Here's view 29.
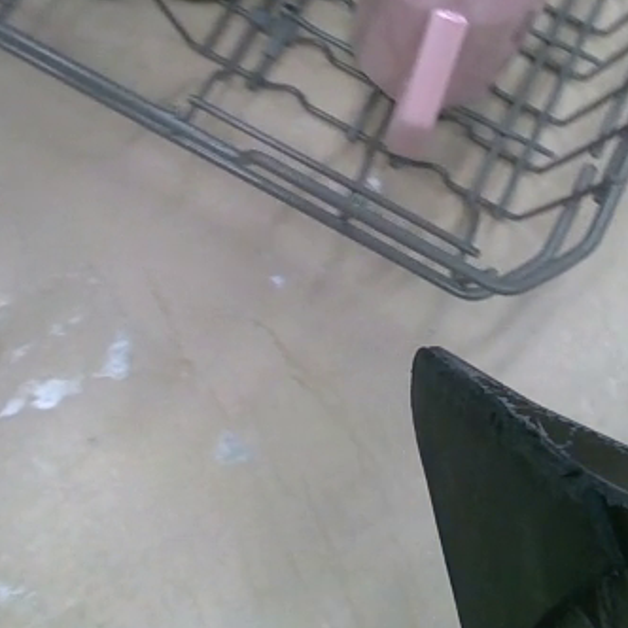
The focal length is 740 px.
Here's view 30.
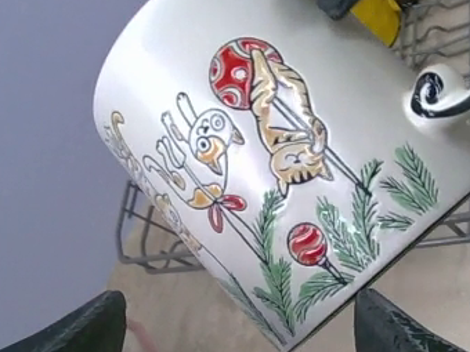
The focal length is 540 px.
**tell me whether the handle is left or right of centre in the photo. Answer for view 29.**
right

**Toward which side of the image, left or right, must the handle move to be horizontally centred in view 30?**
left

